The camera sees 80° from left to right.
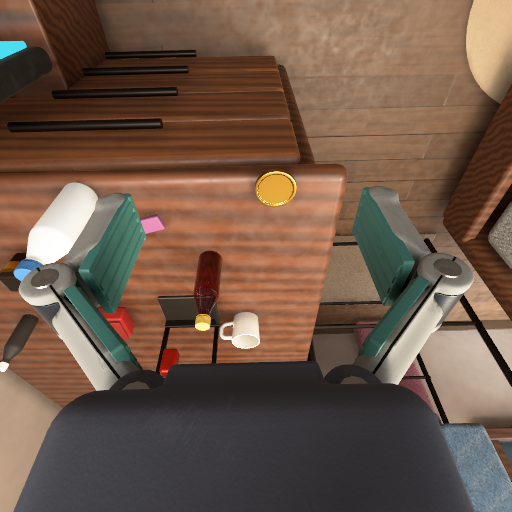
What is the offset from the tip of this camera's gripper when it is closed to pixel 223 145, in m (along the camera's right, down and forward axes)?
(-0.064, -0.211, 0.497)

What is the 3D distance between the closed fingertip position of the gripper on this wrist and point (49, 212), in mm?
475

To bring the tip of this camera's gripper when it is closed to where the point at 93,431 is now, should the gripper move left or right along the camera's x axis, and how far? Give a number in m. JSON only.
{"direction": "left", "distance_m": 0.023}

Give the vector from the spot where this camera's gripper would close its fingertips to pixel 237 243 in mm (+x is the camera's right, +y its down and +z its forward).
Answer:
(-37, -8, 525)

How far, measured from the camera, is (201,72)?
1.035 meters

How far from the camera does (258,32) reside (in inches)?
46.42

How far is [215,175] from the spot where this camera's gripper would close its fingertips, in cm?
43.9

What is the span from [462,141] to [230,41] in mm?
1208

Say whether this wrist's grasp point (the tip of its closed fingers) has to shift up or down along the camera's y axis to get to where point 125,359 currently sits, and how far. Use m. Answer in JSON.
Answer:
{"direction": "down", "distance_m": 0.047}

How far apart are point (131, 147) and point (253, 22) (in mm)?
883

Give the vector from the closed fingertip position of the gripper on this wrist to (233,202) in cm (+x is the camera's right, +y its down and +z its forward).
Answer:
(-4.0, -8.4, 44.8)

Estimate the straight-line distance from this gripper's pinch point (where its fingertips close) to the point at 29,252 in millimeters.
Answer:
443

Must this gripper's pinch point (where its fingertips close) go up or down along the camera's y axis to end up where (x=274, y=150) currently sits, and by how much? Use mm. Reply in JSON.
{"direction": "up", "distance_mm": 194}

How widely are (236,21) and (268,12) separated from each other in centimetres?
12.4

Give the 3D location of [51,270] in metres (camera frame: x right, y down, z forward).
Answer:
(-0.063, 0.004, 0.093)

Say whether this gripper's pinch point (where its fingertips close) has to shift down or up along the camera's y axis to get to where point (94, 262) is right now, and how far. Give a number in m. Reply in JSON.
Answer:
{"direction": "down", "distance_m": 0.022}

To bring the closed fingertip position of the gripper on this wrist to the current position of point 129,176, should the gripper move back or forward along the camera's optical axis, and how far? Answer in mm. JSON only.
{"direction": "forward", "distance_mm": 414}

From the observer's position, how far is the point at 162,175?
0.549 metres

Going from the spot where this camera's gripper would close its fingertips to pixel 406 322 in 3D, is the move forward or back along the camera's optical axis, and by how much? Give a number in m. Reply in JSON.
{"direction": "back", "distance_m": 0.055}

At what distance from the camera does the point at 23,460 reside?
114.9cm
